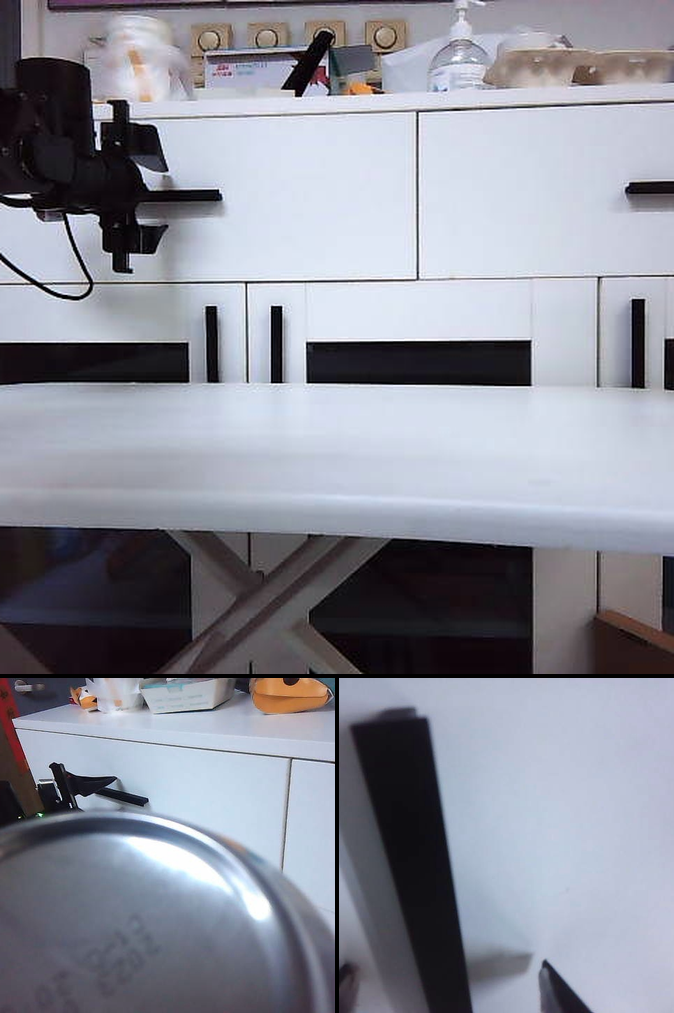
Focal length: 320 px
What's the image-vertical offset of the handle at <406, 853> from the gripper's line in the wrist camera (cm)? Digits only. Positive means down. -3.7
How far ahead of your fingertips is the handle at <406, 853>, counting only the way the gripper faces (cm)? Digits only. 0.8
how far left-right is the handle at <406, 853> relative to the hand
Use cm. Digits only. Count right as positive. -0.9
